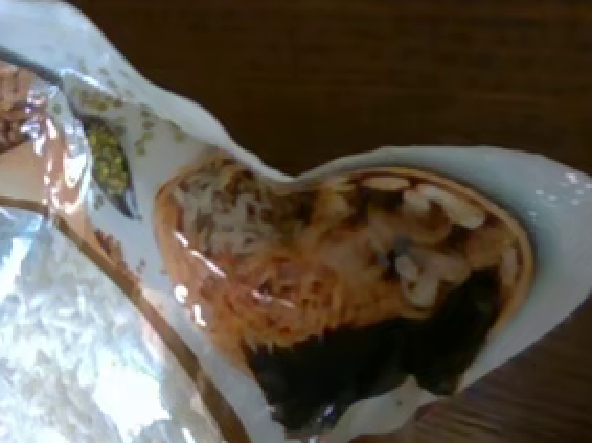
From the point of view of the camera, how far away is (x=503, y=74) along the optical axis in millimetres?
83

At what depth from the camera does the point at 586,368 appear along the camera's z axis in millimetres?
89

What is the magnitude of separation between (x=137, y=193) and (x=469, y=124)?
1.63 inches

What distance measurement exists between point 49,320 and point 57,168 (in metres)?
0.03

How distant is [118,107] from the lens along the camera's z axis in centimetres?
8.0

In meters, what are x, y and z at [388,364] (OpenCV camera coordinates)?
(0.010, 0.016, 0.074)

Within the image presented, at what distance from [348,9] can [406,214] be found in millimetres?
32

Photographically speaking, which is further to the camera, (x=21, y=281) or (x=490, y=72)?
(x=21, y=281)

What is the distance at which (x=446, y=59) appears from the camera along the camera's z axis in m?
0.09

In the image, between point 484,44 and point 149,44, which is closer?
point 484,44

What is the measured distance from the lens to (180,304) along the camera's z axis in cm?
8.3

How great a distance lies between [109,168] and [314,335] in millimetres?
33

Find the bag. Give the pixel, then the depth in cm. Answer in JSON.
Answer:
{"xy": [88, 316], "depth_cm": 9.8}

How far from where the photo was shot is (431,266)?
0.232 feet

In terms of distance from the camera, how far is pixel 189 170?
7.8 centimetres

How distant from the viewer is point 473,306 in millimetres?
70

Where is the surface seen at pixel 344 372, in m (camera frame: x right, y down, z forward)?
(0.005, 0.017, 0.075)
